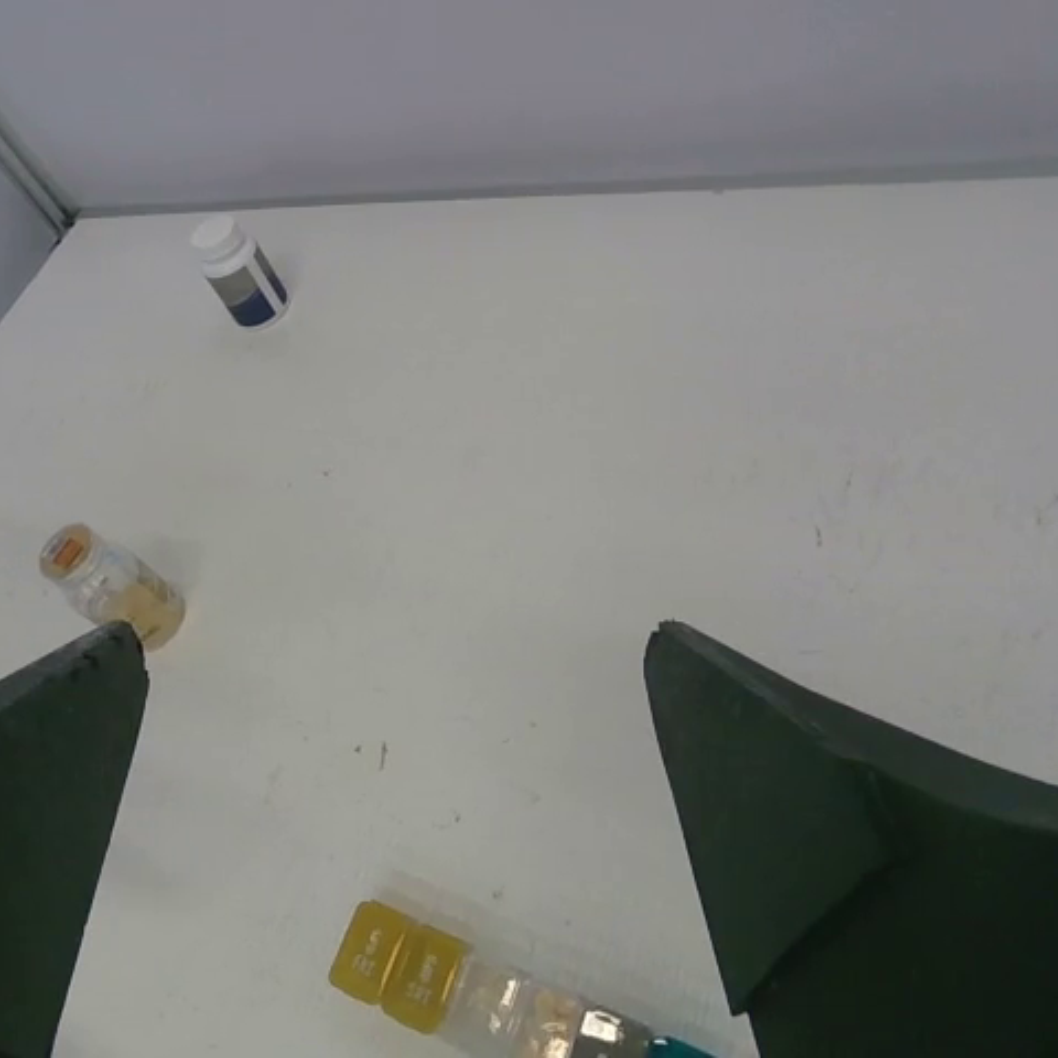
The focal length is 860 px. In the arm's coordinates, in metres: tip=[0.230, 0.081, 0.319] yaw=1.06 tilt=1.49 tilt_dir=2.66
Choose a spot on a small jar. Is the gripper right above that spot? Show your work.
Small jar: at (104, 583)
Going straight down, the gripper lands at: (634, 933)
Gap right in the picture ≈ -0.280 m
Gap up in the picture ≈ 0.202 m
Picture right, in the arm's axes = (cos(yaw), sin(yaw)) = (cos(1.06), sin(1.06)) = (0.489, 0.872)
Picture up, in the arm's axes = (-sin(yaw), cos(yaw)) = (-0.872, 0.489)
Move = gap right × picture right + gap up × picture up = -0.280 × (0.489, 0.872) + 0.202 × (-0.872, 0.489) = (-0.313, -0.145) m
New position = tip + move = (0.230, 0.081) + (-0.313, -0.145) = (-0.083, -0.064) m
Distance to move = √((-0.313)² + (-0.145)²) = 0.345 m
Lined up (within 0.02 m)? 0.345 ≥ 0.02, so no
